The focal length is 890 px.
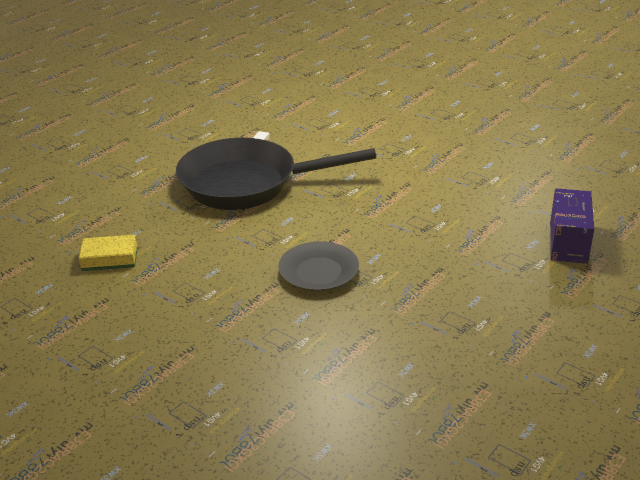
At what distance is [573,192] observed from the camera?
1.630 metres

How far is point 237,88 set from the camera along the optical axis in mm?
2208

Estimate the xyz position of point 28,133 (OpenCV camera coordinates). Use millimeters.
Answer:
(-669, -244, 2041)

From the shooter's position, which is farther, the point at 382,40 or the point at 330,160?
the point at 382,40

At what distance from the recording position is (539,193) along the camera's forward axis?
5.812 feet

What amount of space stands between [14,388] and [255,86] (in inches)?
43.15

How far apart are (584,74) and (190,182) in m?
1.049

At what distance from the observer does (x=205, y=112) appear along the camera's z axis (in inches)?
82.86

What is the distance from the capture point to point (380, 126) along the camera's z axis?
6.637 ft

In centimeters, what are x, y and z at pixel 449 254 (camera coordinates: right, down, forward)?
(23.5, 2.6, 161.0)

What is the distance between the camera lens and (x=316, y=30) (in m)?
2.506

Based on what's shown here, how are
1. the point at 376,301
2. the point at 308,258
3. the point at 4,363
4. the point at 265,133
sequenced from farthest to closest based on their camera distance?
the point at 265,133 > the point at 308,258 > the point at 376,301 > the point at 4,363

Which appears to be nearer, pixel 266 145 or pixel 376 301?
pixel 376 301

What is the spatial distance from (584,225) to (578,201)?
0.078 metres

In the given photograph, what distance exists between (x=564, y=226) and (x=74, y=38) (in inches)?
61.88

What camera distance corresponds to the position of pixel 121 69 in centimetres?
232.2

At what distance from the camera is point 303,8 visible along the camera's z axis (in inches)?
104.37
